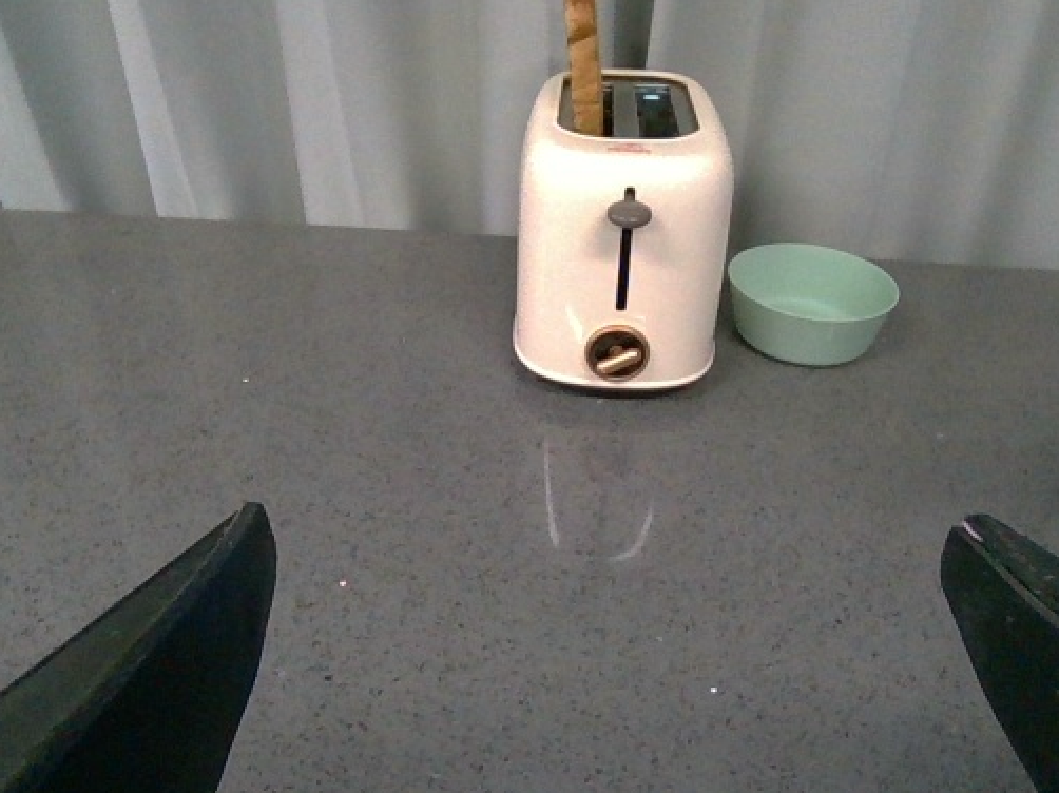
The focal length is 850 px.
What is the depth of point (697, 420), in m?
0.537
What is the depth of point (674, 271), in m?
0.495
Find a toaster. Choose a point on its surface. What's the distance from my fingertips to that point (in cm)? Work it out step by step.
Where the fingertips would meet: at (600, 539), depth ≈ 10.2 cm
Toaster: at (623, 207), depth ≈ 46.2 cm
Forward = object depth - fingertip depth = 46.2 - 10.2 = 36.0 cm
Right of the fingertips ≈ 4.4 cm
Down from the fingertips ≈ -10.6 cm
Distance = sqrt(forward^2 + right^2 + down^2) = sqrt(36.0^2 + 4.4^2 + (-10.6)^2) = 37.8 cm
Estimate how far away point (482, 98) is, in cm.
71.4
